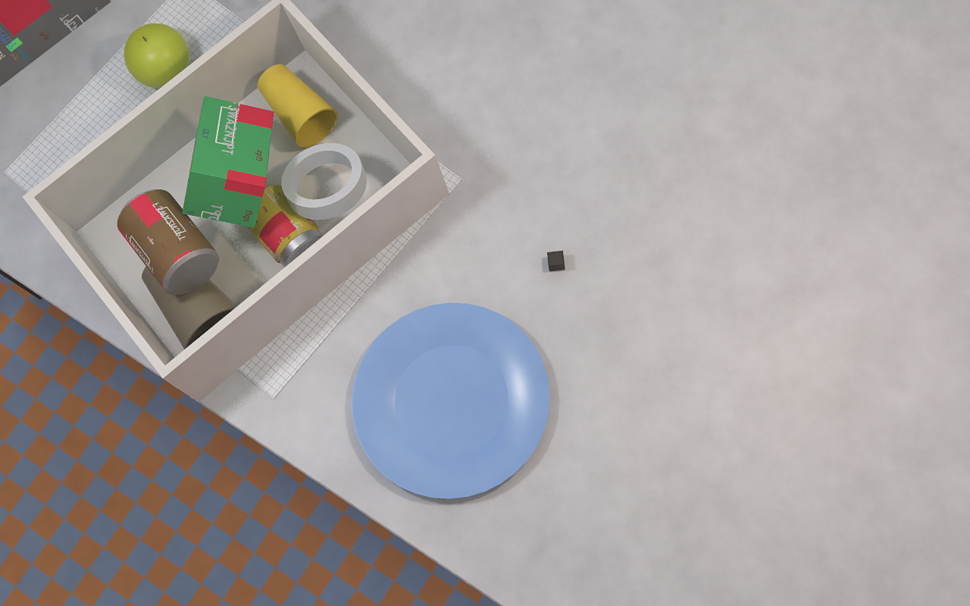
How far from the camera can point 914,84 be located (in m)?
1.484

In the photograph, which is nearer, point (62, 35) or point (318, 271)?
point (318, 271)

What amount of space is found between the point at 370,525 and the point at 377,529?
1.5 cm

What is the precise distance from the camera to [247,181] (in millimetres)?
1372

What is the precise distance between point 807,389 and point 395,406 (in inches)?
18.91

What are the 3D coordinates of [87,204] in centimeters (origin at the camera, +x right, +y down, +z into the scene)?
(-50.3, -12.4, 152.3)

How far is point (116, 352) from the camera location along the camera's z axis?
226.4 centimetres

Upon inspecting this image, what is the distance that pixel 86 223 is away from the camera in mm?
1550

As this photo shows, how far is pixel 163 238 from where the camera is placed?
1.374 meters

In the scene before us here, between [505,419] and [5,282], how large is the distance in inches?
52.67

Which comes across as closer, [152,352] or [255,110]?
[152,352]

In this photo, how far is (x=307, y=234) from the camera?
1.447 meters

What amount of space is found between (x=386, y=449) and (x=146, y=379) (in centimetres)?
97.9

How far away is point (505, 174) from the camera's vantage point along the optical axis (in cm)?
151.0

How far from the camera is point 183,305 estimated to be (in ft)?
4.652

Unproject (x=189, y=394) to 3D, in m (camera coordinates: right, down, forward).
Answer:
(-0.351, 0.108, 1.429)

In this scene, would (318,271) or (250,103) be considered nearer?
(318,271)
